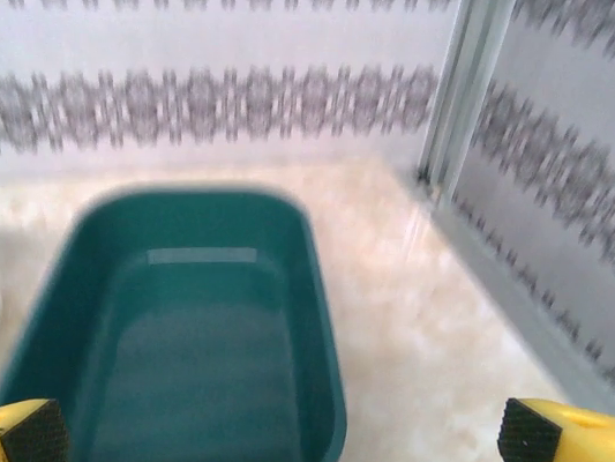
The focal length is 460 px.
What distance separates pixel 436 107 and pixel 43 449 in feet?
1.742

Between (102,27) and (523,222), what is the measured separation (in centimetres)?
43.6

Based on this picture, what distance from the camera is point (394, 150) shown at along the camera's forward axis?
562mm

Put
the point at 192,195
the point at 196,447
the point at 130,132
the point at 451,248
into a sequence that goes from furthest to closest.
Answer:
the point at 130,132
the point at 451,248
the point at 192,195
the point at 196,447

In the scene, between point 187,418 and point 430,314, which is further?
point 430,314

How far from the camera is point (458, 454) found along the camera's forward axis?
10.44 inches

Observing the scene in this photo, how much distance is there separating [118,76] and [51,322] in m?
0.272

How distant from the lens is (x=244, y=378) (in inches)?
11.41

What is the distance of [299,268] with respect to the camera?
32.7 cm

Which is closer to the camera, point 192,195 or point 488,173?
point 192,195

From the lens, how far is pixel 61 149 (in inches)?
17.92

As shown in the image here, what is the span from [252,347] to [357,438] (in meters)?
0.092

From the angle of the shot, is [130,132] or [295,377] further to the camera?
[130,132]

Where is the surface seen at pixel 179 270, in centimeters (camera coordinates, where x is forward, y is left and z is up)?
(36.4, 10.4, -3.3)

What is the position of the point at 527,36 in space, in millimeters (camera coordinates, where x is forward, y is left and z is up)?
(435, -203, 179)

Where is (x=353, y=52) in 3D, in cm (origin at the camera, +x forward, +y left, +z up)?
(47.8, -4.7, 18.3)

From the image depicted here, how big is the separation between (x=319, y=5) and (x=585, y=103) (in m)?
0.249

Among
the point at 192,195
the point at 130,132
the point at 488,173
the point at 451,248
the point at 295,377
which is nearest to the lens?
the point at 295,377

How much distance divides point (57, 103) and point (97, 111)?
37mm

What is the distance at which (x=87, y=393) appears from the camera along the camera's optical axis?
0.270 m

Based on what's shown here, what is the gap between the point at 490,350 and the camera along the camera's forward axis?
13.04 inches

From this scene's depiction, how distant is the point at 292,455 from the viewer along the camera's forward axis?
0.818ft

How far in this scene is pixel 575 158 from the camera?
39.1 cm
